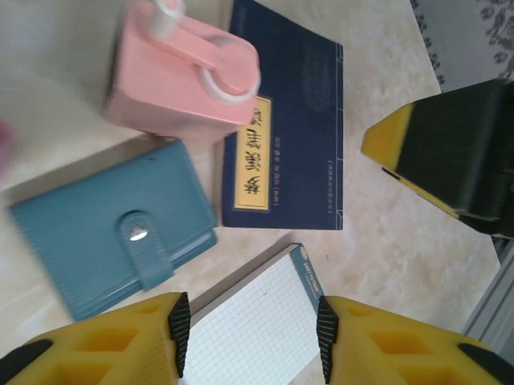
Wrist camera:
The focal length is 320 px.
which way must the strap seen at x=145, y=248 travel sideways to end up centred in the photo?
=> Right
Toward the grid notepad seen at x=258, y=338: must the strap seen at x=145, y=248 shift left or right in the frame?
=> Right
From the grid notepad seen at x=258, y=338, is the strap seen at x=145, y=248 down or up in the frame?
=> Up
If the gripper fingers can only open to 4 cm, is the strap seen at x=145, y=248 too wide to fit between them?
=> Nope
